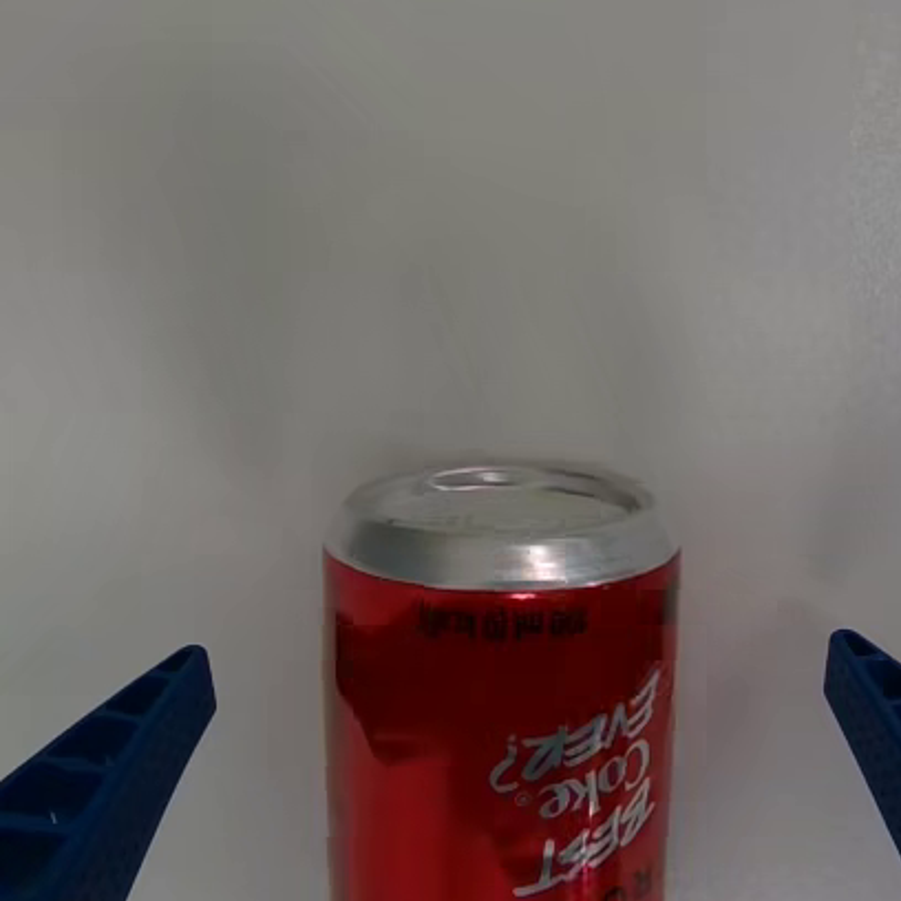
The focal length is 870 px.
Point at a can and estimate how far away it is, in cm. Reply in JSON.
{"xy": [502, 690], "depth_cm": 10.7}
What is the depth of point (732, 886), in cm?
16.1
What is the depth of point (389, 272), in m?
0.153
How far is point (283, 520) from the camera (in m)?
0.163
